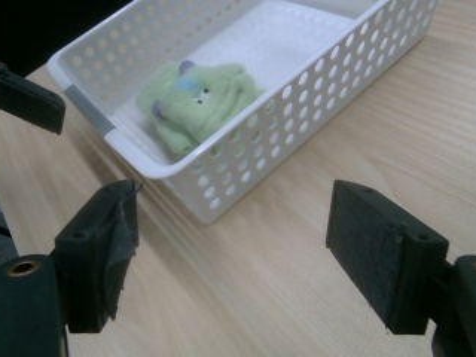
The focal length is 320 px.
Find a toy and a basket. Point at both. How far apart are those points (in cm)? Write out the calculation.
Toy: at (194, 95), depth ≈ 26.6 cm
Basket: at (262, 31), depth ≈ 36.3 cm
Offset in the image plane ≈ 12.2 cm
Depth offset = 36.3 - 26.6 = 9.7 cm
Distance = sqrt(offset in the image plane^2 + depth offset^2) = sqrt(12.2^2 + 9.7^2) = 15.6 cm
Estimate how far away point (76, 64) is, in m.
0.311
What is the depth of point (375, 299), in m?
0.077
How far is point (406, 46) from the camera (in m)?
0.271
